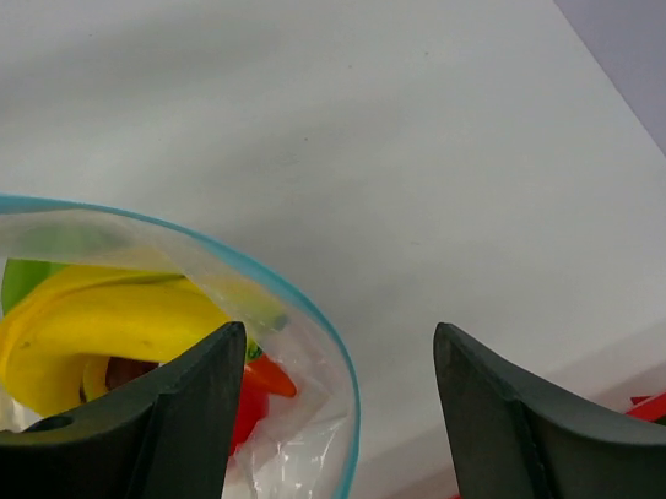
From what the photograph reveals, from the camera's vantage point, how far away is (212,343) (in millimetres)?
121

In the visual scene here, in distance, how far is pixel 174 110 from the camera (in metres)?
0.52

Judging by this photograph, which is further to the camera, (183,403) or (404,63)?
(404,63)

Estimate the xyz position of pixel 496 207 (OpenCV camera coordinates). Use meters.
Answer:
(0.171, -0.043, 0.501)

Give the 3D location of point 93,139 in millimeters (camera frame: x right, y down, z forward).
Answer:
(-250, -115, 510)

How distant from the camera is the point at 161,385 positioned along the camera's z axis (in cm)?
9.3

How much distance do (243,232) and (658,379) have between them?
429mm

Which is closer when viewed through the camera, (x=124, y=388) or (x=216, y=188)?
(x=124, y=388)

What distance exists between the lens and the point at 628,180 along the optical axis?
51.8 centimetres

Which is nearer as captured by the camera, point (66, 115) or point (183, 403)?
point (183, 403)

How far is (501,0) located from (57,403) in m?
0.62

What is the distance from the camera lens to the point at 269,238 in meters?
0.48

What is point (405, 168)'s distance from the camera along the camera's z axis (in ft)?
1.68

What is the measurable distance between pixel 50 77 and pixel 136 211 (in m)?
0.19

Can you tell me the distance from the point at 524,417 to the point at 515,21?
0.62m

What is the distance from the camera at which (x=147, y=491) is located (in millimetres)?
74

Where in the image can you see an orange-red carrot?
[267,377]

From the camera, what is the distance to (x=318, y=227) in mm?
486
